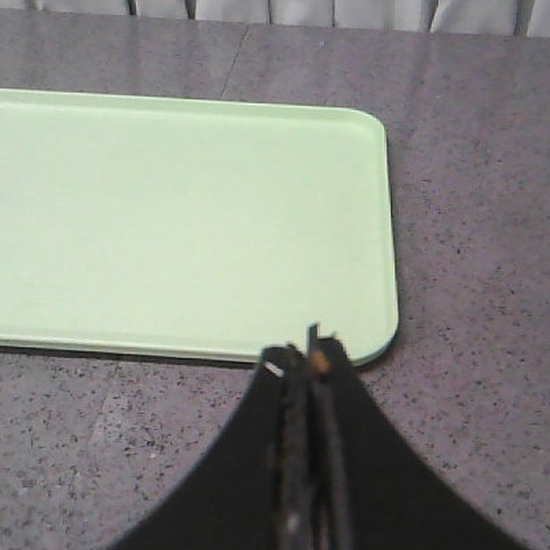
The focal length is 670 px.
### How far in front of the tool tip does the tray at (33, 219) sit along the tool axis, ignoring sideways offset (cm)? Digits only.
30.1

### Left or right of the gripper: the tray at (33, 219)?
left

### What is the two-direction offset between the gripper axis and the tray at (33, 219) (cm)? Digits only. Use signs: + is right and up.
-17.0, -8.5

